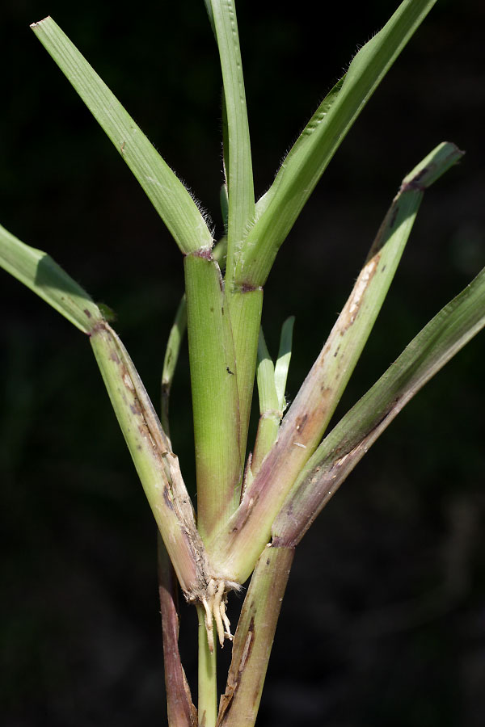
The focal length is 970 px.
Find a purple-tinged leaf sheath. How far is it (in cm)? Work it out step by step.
Position in the image: (326, 379)
Opposite edges: (225, 576), (445, 143)
Size in pixels = √((445 − 225)² + (576 − 143)²) = 486 px
Actual size ≈ 6.4 cm
Distance from the camera = focal length × actual size / size in pixels = 970 × 6.4 / 486 = 12.8 cm
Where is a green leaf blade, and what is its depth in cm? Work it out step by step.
Position in the image: (129, 141)
Opposite edges: (42, 20), (204, 246)
Size in pixels = √((204 − 42)² + (246 − 20)²) = 278 px
Actual size ≈ 3.5 cm
Distance from the camera = focal length × actual size / size in pixels = 970 × 3.5 / 278 = 12.2 cm
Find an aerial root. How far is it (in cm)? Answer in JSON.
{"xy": [216, 612], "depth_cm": 12.4}
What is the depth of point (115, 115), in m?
0.122
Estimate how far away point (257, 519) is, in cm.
12.6
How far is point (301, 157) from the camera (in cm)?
12.1
